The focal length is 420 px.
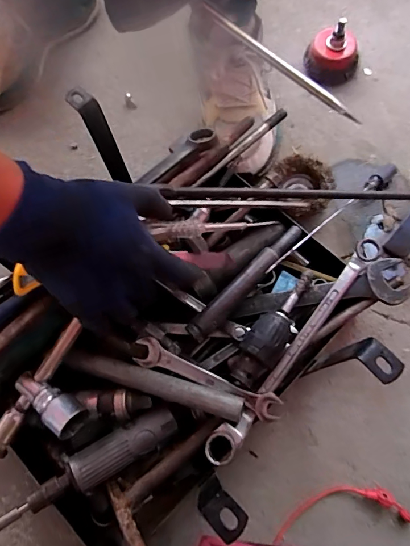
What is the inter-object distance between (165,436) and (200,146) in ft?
0.92

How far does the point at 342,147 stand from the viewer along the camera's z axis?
525 mm

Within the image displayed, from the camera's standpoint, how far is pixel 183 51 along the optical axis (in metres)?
0.59

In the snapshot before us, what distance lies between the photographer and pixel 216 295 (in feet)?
1.32

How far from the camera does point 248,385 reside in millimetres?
365

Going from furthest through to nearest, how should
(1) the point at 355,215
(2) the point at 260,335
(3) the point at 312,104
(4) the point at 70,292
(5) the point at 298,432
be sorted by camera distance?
(3) the point at 312,104
(1) the point at 355,215
(5) the point at 298,432
(2) the point at 260,335
(4) the point at 70,292

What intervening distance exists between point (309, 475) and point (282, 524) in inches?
1.93

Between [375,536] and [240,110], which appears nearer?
[375,536]

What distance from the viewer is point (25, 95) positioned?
0.56 m

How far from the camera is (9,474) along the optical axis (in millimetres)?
424

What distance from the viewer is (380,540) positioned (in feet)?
1.20

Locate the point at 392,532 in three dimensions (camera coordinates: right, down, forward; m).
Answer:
(0.165, 0.227, 0.365)

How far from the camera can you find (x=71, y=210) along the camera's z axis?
0.936ft

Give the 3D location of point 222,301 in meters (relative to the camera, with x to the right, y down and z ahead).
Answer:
(0.016, 0.027, 0.396)

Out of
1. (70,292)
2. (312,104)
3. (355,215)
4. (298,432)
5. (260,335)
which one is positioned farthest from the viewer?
(312,104)

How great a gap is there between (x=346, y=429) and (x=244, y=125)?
32.9 centimetres

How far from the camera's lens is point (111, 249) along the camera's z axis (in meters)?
0.31

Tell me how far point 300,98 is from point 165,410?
428 mm

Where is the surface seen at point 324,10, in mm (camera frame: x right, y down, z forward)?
(174, -383, 595)

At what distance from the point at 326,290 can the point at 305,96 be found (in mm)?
300

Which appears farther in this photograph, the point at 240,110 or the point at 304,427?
the point at 240,110

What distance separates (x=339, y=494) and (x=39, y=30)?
651 mm

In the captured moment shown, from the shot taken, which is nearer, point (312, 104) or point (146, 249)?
point (146, 249)
